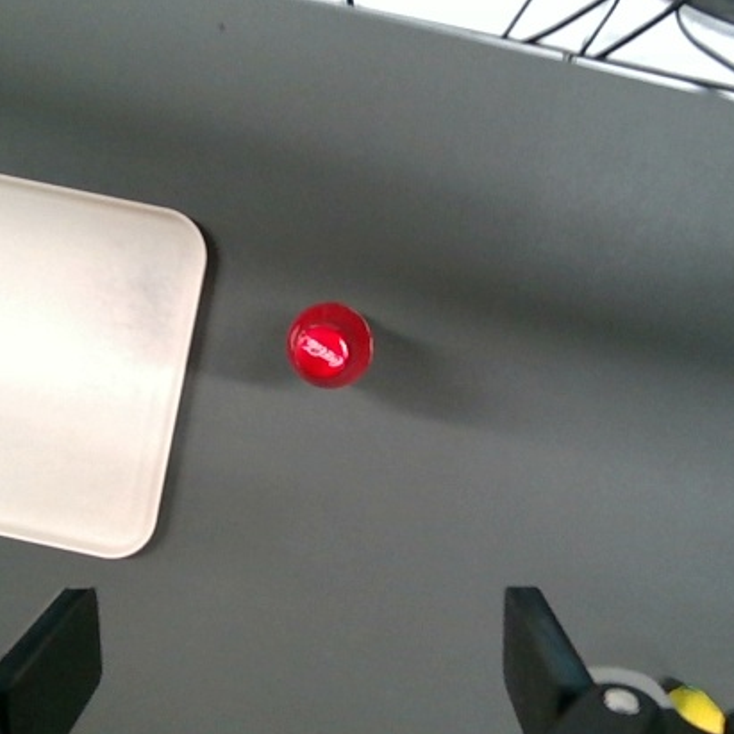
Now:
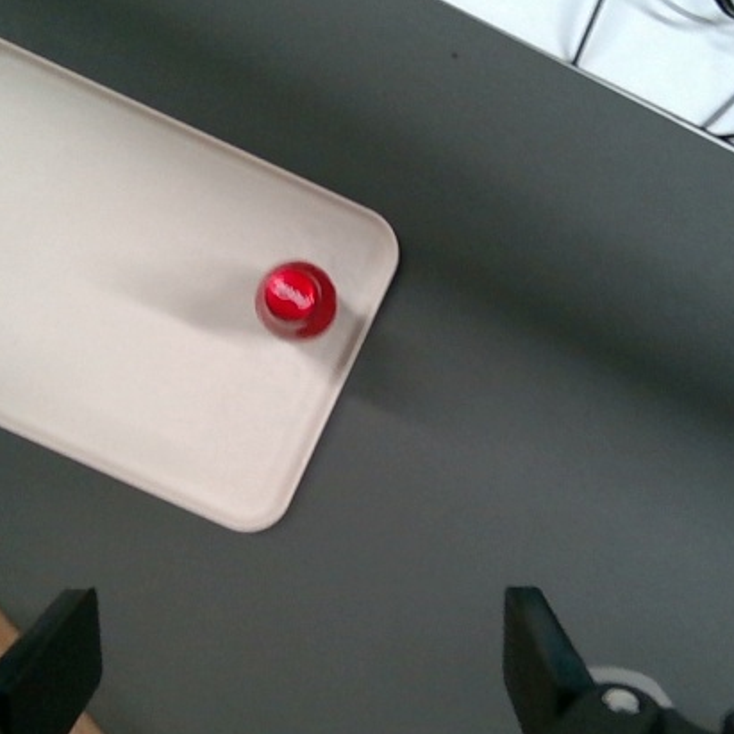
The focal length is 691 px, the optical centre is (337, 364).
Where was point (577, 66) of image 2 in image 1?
[353, 5]
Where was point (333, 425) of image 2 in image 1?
[185, 434]
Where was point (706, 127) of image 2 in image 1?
[509, 33]
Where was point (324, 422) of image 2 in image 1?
[175, 433]
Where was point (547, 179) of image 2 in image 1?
[346, 131]
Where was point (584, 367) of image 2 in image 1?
[431, 317]
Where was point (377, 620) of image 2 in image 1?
[278, 620]
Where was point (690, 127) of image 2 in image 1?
[491, 40]
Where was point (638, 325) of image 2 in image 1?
[479, 261]
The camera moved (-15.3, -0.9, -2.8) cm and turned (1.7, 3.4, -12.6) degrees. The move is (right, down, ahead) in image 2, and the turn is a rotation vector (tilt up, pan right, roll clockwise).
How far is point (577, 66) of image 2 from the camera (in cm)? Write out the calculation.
Same point in image 1: (353, 5)
Lens distortion: small
With the camera's turn undone = (353, 5) rotated by (-1.7, -3.4, 12.6) degrees = (387, 39)
Parallax in x = 387 - 577 = -190 px
Pixels from centre = 387 - 337 = 50 px
Depth = (focal length × move right - pixels from centre × move ahead) / parallax = (691 × (-15.3) - 50 × (-2.8)) / (-190) = (-10572.3 - (-140)) / (-190) = -10432.3 / (-190) = 54.9 cm
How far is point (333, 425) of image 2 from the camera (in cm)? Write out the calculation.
Same point in image 1: (185, 434)
Lens distortion: small
With the camera's turn undone = (185, 434) rotated by (-1.7, -3.4, 12.6) degrees = (127, 416)
Parallax in x = 127 - 333 = -206 px
Pixels from centre = 127 - 337 = -210 px
Depth = (focal length × move right - pixels from centre × move ahead) / parallax = (691 × (-15.3) - (-210) × (-2.8)) / (-206) = (-10572.3 - 588) / (-206) = -11160.3 / (-206) = 54.2 cm
